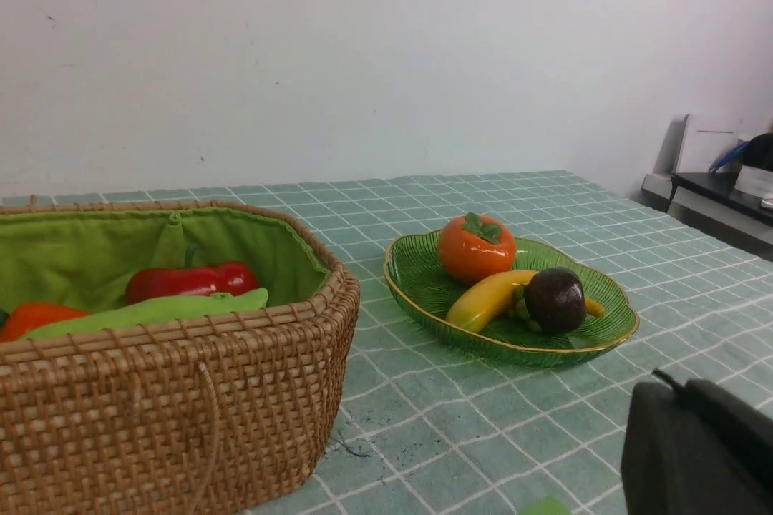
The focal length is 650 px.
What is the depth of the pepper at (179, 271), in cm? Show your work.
Physical size ≈ 7.2 cm
Edges: (133, 275), (247, 266)
Size in the image = √((247 − 133)² + (275 − 266)²) = 114 px
Depth = focal length × physical size ÷ size in the image = 650 × 7.2 ÷ 114 = 41.1 cm
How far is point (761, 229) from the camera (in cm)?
116.2
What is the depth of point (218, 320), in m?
0.314
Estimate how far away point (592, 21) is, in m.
1.027
